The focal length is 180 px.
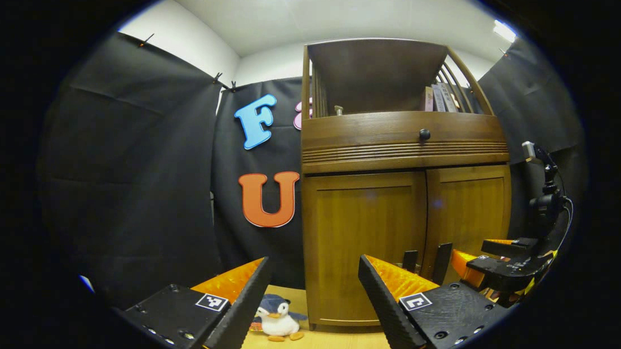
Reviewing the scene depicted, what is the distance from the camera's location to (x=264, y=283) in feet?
0.377

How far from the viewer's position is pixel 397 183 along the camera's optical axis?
34.9 centimetres

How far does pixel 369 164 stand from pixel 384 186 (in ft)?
0.202

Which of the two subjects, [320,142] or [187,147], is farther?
[187,147]

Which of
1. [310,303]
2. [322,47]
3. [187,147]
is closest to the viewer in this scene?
[310,303]

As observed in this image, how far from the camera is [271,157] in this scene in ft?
3.055

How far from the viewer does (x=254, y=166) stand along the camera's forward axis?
0.928 metres

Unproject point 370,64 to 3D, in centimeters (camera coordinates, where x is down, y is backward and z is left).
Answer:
(-53.2, -59.7, -24.4)

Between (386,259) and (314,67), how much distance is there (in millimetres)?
801

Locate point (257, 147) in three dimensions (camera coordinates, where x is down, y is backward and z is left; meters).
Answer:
(-0.167, -0.947, 0.288)

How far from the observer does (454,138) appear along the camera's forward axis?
0.314 m

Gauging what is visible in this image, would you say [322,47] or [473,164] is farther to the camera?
[322,47]

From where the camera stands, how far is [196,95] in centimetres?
74.7

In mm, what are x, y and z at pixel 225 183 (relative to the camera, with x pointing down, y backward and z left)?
(50, -893, 460)

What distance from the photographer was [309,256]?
1.213 ft

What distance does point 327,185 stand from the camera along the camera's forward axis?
385mm

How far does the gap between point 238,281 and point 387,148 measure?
1.223ft

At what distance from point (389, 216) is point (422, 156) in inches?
6.54

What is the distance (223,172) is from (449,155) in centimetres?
97.4

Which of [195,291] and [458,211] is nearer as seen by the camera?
[195,291]

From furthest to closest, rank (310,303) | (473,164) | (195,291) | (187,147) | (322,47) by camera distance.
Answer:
(187,147)
(322,47)
(310,303)
(473,164)
(195,291)

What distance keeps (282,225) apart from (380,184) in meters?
0.640

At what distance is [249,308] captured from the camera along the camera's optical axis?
2.96 inches
